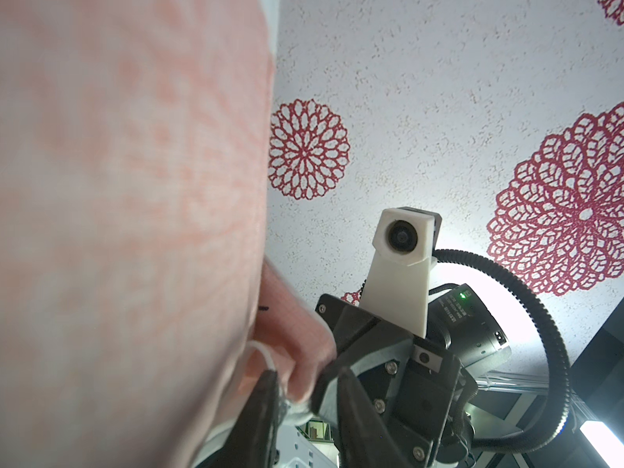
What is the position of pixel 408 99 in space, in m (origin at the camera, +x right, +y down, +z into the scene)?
(0.162, -0.212, 0.431)

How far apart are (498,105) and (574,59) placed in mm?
121

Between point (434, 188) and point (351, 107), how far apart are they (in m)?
0.208

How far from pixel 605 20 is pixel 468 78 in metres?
0.205

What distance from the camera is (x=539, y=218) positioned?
502 millimetres

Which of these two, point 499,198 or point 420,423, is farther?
point 499,198

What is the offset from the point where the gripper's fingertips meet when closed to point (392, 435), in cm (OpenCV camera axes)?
(4.5, 6.5, 6.2)

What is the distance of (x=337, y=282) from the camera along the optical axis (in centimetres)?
57.0

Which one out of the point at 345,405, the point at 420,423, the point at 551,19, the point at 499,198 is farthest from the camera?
the point at 499,198

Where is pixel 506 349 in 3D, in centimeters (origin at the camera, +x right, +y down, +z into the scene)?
(16.0, 8.9, 20.8)

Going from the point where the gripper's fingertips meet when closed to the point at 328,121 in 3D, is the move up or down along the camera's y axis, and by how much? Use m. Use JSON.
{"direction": "up", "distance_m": 0.232}

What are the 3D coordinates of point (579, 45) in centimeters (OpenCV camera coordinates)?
(42.0, -27.6, 39.0)

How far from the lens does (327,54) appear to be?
0.414 meters

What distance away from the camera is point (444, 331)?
0.699 ft

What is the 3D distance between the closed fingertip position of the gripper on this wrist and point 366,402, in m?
0.025

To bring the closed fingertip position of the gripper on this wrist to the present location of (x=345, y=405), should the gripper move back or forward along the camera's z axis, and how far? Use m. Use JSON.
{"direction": "back", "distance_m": 0.021}

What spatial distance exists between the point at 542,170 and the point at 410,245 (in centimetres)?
48.6

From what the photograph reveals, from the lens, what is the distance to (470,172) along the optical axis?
47.3cm

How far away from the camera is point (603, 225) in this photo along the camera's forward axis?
502mm

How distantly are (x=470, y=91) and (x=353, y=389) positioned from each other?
50.2 cm

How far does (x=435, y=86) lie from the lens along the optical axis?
0.422 m

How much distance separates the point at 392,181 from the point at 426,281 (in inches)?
13.44

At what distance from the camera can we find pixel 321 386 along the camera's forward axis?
0.114m

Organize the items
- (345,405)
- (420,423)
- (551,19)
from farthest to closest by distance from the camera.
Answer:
(551,19), (420,423), (345,405)

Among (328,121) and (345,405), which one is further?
(328,121)

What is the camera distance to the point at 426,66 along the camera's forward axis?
1.355ft

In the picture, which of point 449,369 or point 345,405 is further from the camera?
point 449,369
